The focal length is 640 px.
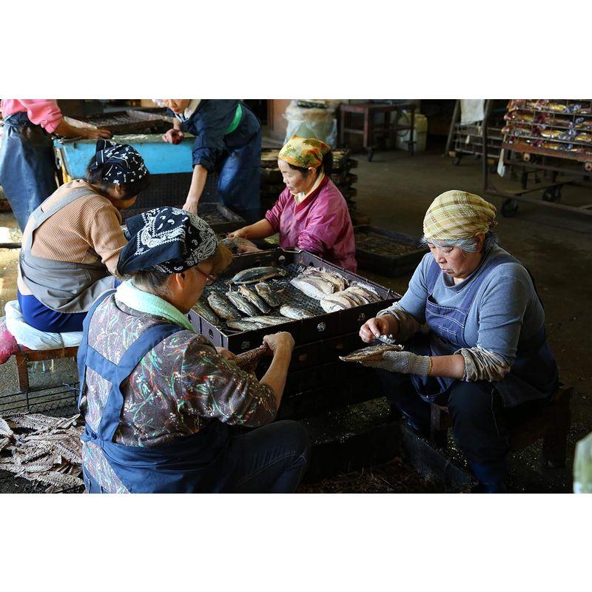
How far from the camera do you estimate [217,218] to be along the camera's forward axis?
5.46 m

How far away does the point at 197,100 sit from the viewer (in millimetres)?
5238

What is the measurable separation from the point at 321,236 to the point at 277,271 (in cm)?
44

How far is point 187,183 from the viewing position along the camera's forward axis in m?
5.95

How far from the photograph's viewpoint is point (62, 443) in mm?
3449

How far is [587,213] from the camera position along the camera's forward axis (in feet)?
24.6

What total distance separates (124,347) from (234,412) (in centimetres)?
41

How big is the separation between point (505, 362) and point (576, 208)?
18.4 ft

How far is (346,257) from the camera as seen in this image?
4.25m

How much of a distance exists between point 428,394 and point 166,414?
1.40 metres

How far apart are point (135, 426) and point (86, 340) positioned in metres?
0.37

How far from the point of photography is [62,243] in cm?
345

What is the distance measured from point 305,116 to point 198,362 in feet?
30.3

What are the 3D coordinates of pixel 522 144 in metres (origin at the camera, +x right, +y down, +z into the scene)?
(2.74, -1.83, 7.78)

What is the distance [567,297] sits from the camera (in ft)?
18.4

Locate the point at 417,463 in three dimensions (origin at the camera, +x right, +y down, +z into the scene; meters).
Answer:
(0.59, 0.81, 3.10)

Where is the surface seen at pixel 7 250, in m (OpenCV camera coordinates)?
(-2.92, -0.46, 6.52)

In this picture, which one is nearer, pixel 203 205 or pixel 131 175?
pixel 131 175

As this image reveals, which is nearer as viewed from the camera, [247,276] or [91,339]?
[91,339]

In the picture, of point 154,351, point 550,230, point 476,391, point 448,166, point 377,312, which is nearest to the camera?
point 154,351

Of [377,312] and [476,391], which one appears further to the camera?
[377,312]

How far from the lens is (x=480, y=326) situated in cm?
271

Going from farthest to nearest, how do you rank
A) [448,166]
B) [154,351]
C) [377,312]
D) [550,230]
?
[448,166], [550,230], [377,312], [154,351]
